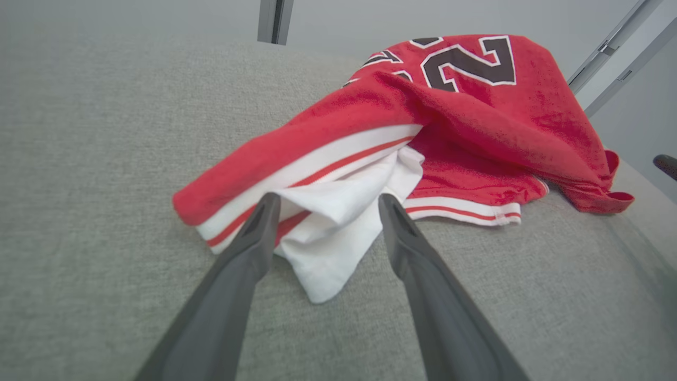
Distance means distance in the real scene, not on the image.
I want to know how far point x=437, y=152 is from point x=300, y=324.
Somewhere around 6 inches.

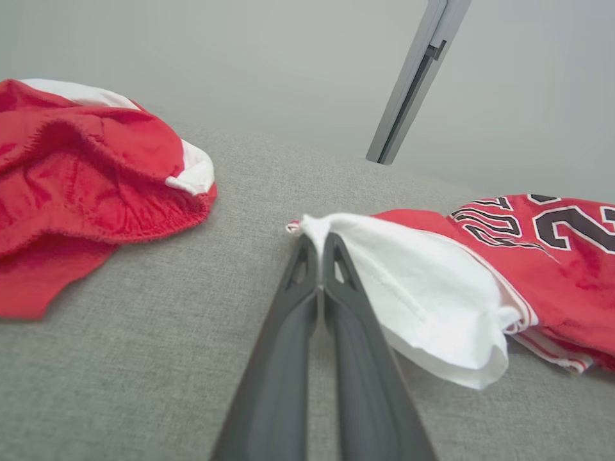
I want to know how far point x=533, y=47 is from point x=256, y=282.
Somewhere around 26 inches.

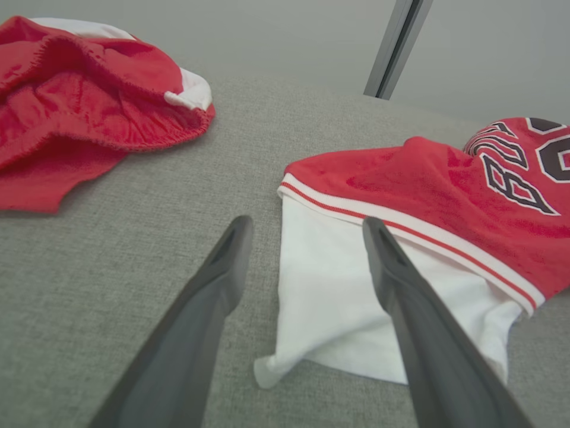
I want to know how far point x=353, y=323 is from point x=380, y=37.
Somewhere around 24 inches.

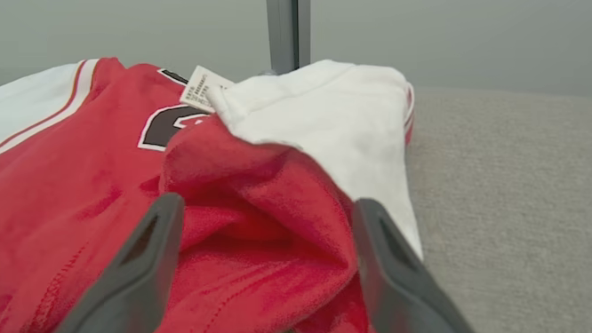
I want to know how far point x=216, y=225 is from point x=312, y=79.
Somewhere around 4 inches.

